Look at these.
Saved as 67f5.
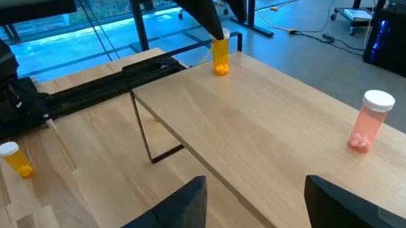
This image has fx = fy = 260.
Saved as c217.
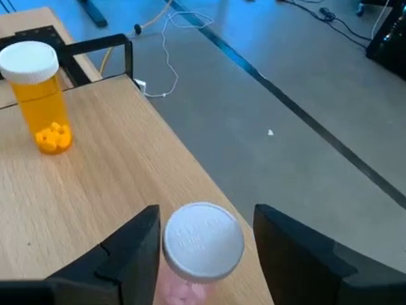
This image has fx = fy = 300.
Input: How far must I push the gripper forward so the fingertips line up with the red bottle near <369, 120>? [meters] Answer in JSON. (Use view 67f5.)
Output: {"result_m": 0.147}
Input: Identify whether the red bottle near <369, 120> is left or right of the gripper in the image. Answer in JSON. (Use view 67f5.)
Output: {"result": "right"}
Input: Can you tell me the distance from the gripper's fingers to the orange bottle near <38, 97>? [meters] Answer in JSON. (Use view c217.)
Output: {"result_m": 0.107}
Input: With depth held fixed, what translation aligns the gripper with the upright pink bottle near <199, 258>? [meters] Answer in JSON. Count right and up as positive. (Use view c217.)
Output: {"right_m": -0.006, "up_m": -0.004}
